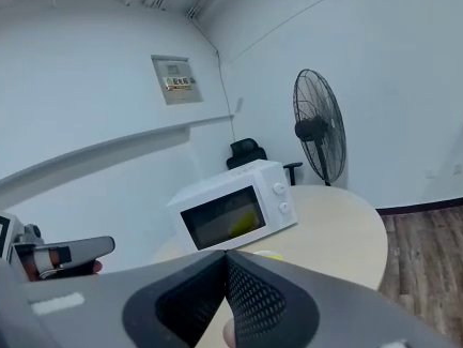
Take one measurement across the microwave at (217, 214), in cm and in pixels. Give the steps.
Real size ≈ 43.1 cm
Endpoints: (176, 230), (289, 188)
Size in the image = √((289 − 176)² + (230 − 188)²) = 121 px
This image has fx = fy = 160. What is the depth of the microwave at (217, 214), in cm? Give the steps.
Depth = focal length × real size / size in the image = 160 × 43.1 / 121 = 57.0 cm
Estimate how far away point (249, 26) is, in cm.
143.4
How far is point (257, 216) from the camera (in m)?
0.565
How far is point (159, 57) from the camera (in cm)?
134.4
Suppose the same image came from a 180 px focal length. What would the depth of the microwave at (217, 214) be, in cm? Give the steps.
Depth = focal length × real size / size in the image = 180 × 43.1 / 121 = 64.1 cm
